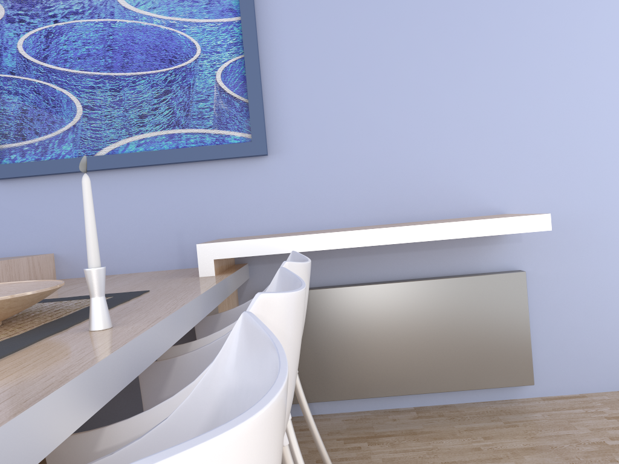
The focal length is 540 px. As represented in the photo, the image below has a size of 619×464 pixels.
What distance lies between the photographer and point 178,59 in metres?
2.34

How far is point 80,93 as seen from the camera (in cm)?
236

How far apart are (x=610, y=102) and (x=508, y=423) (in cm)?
147

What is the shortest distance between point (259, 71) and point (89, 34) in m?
0.77

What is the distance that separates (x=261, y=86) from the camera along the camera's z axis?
93.2 inches

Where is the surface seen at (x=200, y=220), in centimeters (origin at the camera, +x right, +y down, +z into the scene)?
(-49, -5, 243)

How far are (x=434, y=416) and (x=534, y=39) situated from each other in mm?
1714

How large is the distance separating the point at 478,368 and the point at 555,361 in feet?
1.24

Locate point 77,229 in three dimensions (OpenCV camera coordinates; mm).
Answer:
(-1061, -10, 2446)

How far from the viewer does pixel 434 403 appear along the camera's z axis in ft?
7.99

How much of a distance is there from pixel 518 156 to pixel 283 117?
1.07 m

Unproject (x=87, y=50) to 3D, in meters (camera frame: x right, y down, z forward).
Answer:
(-0.97, -0.80, 2.35)

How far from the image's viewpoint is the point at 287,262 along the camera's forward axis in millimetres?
1439

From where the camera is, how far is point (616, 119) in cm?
238

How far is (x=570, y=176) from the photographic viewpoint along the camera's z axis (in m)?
2.39

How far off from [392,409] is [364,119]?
51.9 inches

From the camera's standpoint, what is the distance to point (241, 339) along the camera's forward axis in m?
0.68

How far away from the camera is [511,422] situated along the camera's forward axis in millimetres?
2178
